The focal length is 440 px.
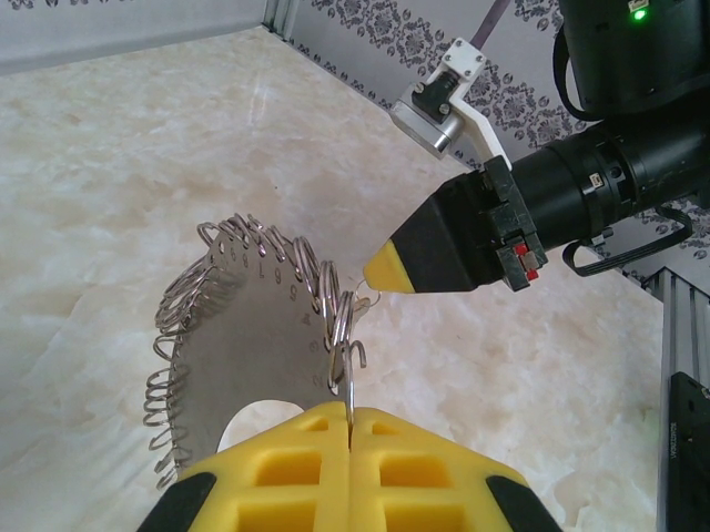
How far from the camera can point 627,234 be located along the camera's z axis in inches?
24.93

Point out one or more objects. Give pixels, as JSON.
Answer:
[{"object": "keyring", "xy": [250, 334]}]

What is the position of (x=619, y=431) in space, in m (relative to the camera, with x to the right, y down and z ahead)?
(0.251, 0.150, 0.398)

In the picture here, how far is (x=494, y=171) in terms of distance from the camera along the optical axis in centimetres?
21.8

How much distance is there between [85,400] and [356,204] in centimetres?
31.2

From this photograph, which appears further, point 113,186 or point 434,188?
point 434,188

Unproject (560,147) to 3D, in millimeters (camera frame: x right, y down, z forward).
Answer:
(115, -66, 233)

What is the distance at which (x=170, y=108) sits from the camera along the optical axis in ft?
1.553

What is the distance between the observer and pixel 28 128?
0.385 metres

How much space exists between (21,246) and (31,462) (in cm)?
15.8

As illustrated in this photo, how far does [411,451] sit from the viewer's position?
7.2cm

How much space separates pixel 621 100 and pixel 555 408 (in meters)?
0.280

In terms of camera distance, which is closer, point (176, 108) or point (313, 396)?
point (313, 396)

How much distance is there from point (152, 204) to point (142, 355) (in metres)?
0.147

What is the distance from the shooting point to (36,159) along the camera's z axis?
36.7cm

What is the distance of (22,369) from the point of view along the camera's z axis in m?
0.263

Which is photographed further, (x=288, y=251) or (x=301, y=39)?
(x=301, y=39)

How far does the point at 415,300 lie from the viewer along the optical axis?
0.415 metres
